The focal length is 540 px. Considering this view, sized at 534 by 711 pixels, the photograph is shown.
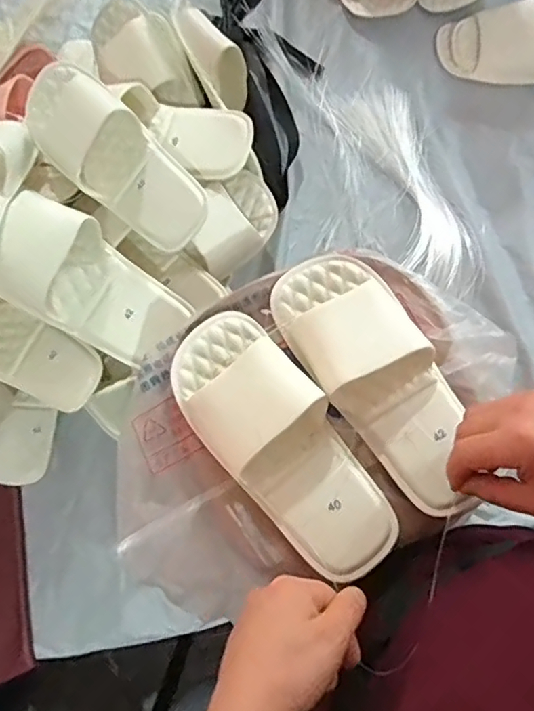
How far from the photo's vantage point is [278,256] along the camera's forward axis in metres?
0.733

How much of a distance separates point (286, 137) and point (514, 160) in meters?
0.332

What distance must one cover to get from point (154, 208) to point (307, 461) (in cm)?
30.8

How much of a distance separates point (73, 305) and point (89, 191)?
12.3 centimetres

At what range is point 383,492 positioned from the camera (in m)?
0.437

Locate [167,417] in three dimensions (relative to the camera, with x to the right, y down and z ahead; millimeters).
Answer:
(-83, 52, 452)

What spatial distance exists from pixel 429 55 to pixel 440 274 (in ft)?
1.192

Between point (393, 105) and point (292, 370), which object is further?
point (393, 105)

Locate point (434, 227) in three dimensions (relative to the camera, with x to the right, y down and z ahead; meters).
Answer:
(0.229, -0.176, 0.744)

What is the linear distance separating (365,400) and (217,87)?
450mm

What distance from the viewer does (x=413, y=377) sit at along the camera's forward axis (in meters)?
0.455

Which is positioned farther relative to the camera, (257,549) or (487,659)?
(257,549)

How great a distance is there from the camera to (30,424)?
0.656m

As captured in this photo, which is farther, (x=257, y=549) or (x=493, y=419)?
(x=257, y=549)

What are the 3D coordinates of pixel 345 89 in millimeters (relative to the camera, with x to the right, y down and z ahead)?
(117, -395, 807)

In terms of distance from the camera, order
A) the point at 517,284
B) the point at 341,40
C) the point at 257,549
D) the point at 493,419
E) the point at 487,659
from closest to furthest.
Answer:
the point at 487,659 → the point at 493,419 → the point at 257,549 → the point at 517,284 → the point at 341,40

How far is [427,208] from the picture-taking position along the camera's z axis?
755 millimetres

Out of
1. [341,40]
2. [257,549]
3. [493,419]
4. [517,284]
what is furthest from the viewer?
[341,40]

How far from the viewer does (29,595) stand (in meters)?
0.617

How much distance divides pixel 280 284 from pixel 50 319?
0.808ft

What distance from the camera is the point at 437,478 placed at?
16.61 inches

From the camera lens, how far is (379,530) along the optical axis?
417mm

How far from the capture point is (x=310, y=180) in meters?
0.769
